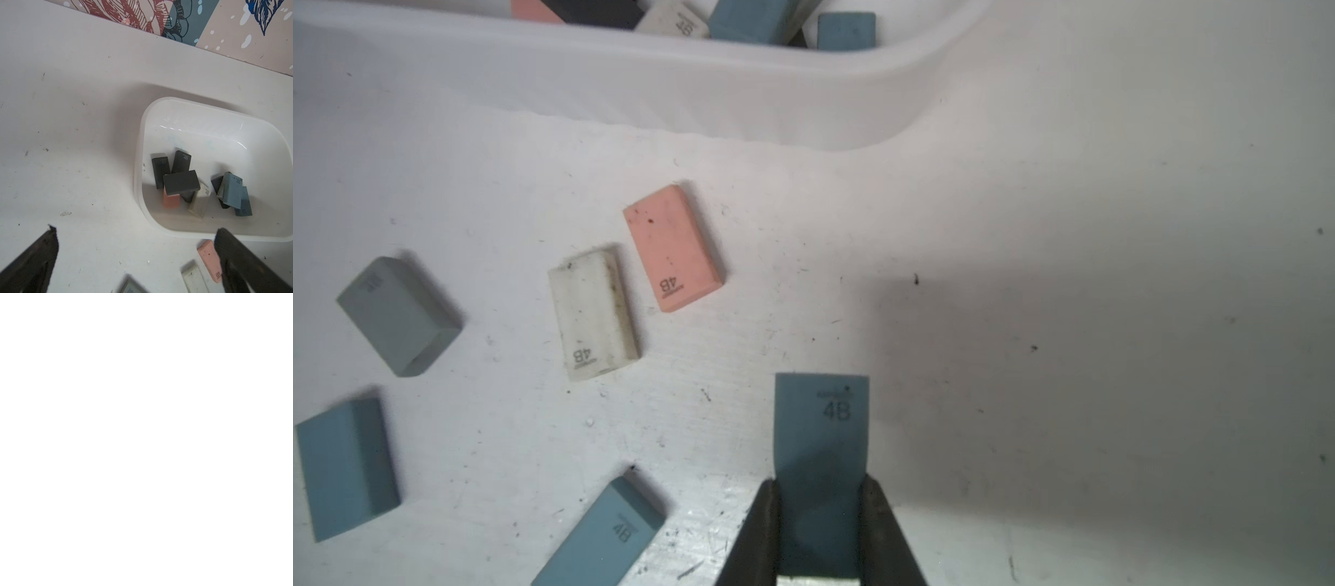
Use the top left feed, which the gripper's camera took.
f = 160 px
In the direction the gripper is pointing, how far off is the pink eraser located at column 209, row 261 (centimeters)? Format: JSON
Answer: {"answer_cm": 7.5}
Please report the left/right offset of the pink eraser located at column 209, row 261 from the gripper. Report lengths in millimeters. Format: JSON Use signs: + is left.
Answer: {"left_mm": -107}
